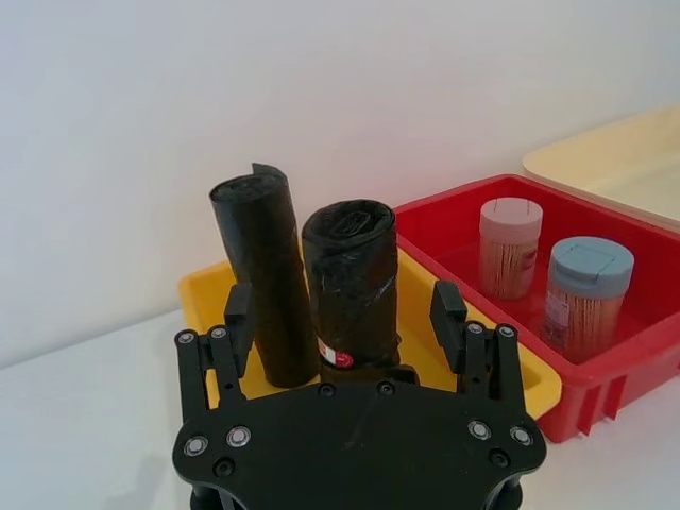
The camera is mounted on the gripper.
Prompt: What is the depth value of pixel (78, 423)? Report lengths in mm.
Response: 331 mm

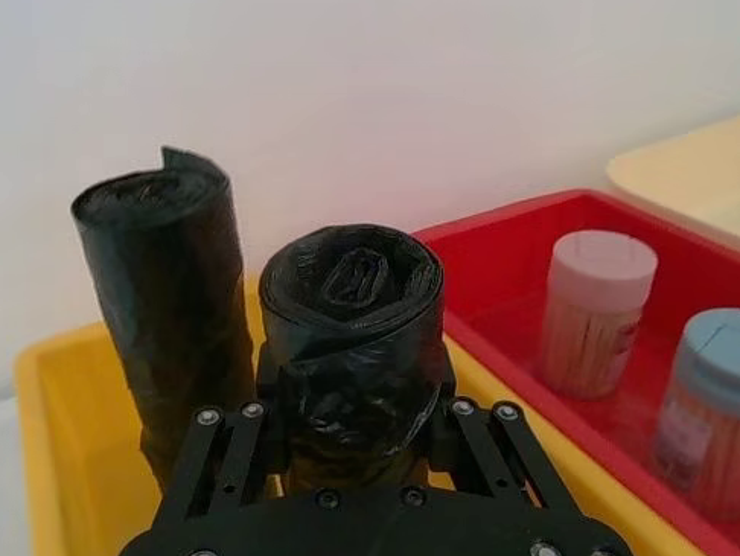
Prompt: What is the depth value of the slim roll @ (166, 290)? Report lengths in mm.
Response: 180 mm

